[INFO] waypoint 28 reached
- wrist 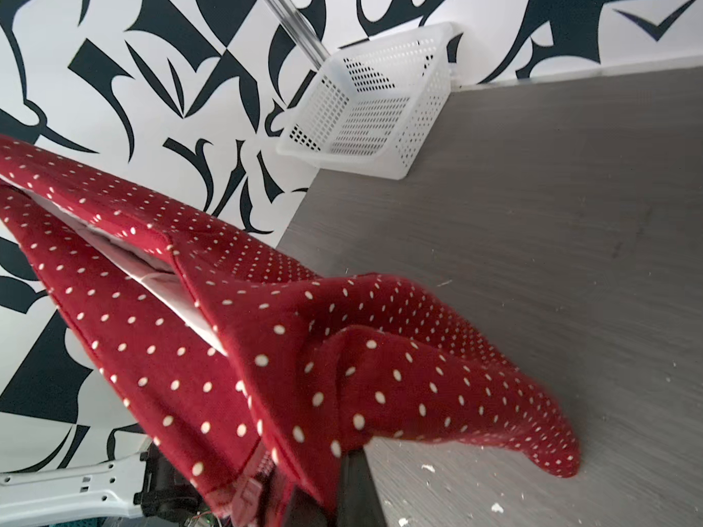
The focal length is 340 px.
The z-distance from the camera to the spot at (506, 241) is 46 centimeters.
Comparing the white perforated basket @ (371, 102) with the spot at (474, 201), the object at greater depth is the white perforated basket @ (371, 102).
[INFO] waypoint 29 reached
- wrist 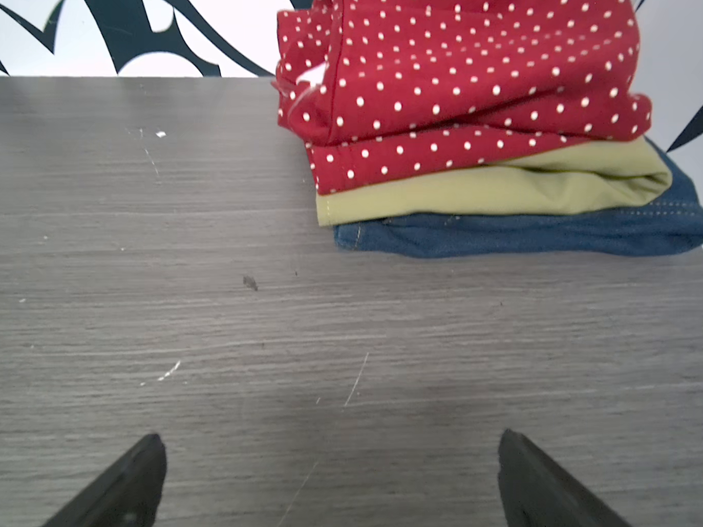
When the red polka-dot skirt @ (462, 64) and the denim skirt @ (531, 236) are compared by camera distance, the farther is the denim skirt.
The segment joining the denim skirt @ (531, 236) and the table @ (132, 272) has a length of 24 centimeters.
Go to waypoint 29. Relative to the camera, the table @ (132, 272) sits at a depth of 20 centimeters.
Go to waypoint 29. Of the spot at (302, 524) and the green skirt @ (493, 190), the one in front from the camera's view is the spot at (302, 524).
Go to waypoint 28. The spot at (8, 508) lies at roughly 40 centimeters from the camera.
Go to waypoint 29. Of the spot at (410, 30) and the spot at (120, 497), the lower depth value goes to the spot at (120, 497).
